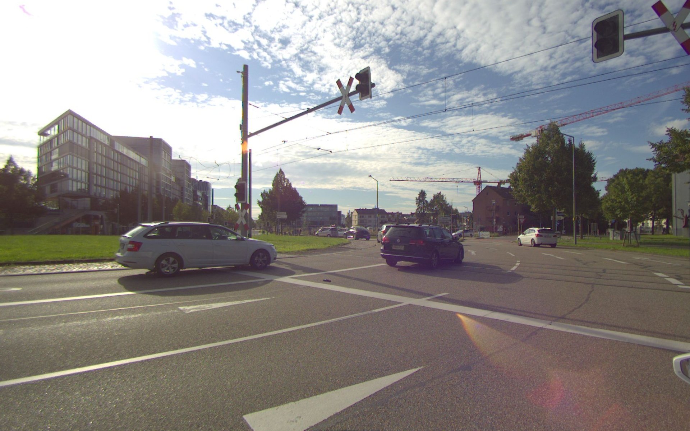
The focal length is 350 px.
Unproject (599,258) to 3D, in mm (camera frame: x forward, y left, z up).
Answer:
(16220, -11537, -1758)

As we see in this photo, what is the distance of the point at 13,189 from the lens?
180 ft

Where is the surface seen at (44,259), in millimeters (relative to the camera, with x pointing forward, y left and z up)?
(11408, 9763, -1268)

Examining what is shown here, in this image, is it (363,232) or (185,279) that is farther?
(363,232)

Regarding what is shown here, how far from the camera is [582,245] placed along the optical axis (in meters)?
28.6

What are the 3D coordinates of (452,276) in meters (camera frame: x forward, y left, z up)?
(9.80, -2.92, -1.54)

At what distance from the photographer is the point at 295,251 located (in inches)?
661

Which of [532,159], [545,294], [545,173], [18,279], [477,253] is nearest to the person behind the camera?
[545,294]

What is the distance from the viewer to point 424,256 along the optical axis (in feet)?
38.1

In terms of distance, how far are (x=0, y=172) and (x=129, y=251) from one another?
219 ft

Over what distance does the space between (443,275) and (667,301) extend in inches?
186

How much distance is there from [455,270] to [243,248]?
6702mm

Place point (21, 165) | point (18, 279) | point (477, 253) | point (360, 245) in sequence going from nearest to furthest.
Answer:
point (18, 279) < point (477, 253) < point (360, 245) < point (21, 165)

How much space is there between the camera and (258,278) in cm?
904

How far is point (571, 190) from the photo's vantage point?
32.1m

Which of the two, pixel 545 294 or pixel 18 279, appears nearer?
pixel 545 294

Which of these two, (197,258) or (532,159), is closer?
(197,258)

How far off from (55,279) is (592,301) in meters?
12.1

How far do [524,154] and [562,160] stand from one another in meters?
3.72

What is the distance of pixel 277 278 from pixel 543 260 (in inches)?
446

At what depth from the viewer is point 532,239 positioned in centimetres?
2907

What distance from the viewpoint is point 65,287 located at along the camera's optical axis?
7.64 meters

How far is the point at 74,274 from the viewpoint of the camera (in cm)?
939
